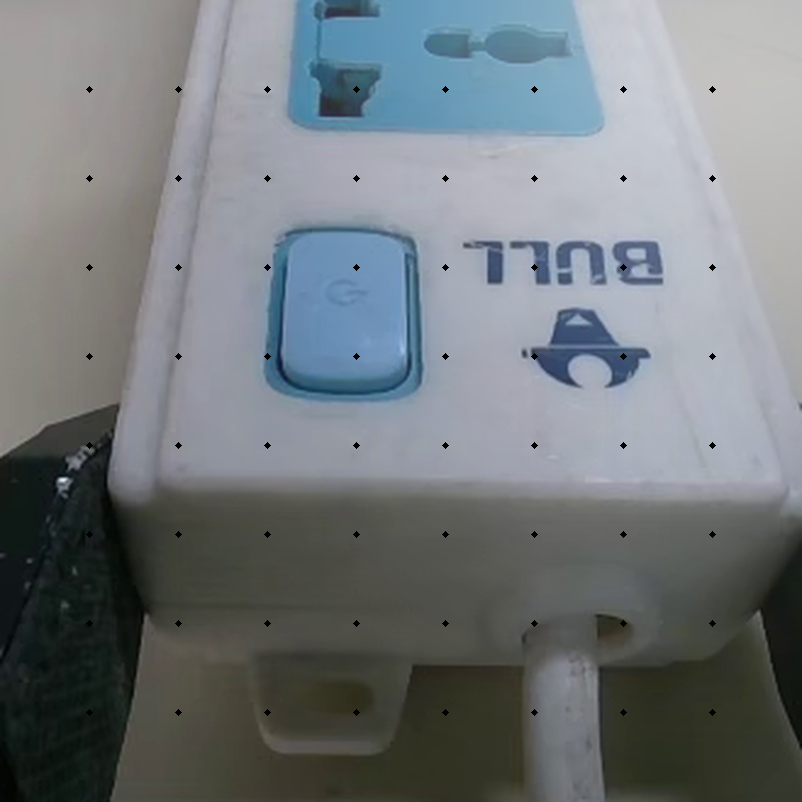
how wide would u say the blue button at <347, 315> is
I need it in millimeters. about 11 mm
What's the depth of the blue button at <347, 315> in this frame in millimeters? about 81 mm
